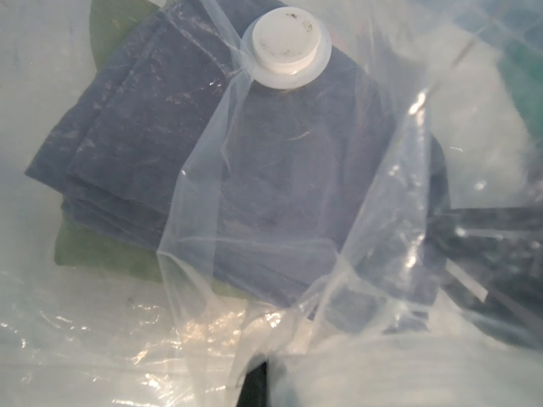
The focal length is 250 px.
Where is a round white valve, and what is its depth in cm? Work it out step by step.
Position in the image: (287, 41)
Edge pixels: (251, 64), (326, 30)
Span in pixels = √((326 - 251)² + (64 - 30)²) = 82 px
Physical span ≈ 5.5 cm
Distance = focal length × physical span / span in pixels = 250 × 5.5 / 82 = 16.8 cm
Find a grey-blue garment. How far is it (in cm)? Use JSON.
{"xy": [309, 138], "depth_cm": 14.7}
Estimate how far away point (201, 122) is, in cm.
14.3
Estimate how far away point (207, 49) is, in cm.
15.5
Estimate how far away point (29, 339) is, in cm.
12.6
